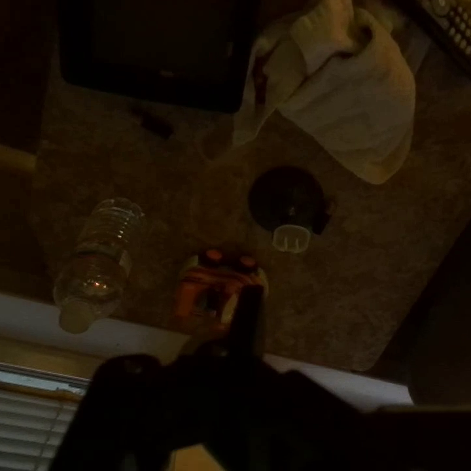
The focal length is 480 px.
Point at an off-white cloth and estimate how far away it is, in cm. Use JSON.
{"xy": [330, 76], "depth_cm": 47.4}
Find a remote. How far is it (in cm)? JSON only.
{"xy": [447, 21], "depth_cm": 47.0}
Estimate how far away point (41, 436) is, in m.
0.63
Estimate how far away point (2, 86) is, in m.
1.04
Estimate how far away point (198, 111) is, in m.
0.54
